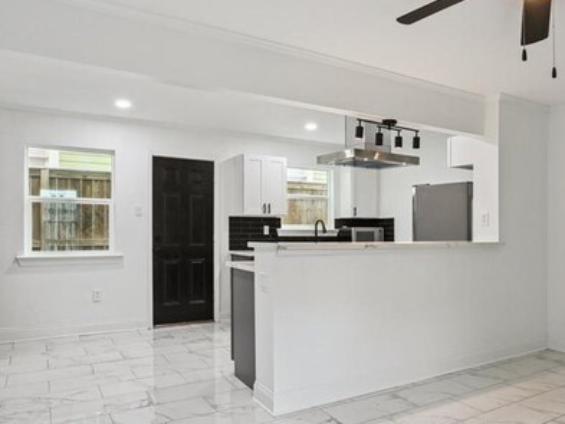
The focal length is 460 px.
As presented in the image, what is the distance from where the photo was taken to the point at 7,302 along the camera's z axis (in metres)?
5.10

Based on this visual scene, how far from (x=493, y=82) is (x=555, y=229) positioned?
5.70 feet

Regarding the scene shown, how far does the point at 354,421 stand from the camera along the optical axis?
286 centimetres

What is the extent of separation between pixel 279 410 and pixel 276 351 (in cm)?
38

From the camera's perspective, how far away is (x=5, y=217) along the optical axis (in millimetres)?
5156

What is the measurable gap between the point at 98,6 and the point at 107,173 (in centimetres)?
325

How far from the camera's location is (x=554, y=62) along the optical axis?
131 inches

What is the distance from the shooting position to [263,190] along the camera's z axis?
616 centimetres

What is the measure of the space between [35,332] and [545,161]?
5.72 m

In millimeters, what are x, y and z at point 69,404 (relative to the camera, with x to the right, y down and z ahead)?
(-1468, 1347, 3302)

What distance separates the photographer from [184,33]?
298 cm

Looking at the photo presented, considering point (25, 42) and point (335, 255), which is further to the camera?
point (335, 255)

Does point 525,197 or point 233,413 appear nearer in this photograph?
point 233,413

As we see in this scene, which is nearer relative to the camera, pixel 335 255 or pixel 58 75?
pixel 335 255

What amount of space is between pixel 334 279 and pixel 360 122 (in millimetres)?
1806

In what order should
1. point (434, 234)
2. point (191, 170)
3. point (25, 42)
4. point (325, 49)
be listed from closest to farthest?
point (25, 42) < point (325, 49) < point (434, 234) < point (191, 170)

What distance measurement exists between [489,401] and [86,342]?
406 centimetres

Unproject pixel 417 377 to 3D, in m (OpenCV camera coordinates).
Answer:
(1.11, 1.35, 3.62)

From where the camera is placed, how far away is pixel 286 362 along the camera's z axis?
3.08m

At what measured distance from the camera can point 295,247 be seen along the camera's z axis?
3.14 metres

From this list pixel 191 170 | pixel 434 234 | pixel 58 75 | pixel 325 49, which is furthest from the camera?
pixel 191 170

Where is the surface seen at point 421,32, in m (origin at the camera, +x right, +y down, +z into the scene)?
(0.91, -1.15, 2.93)

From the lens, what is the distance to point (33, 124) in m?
5.32
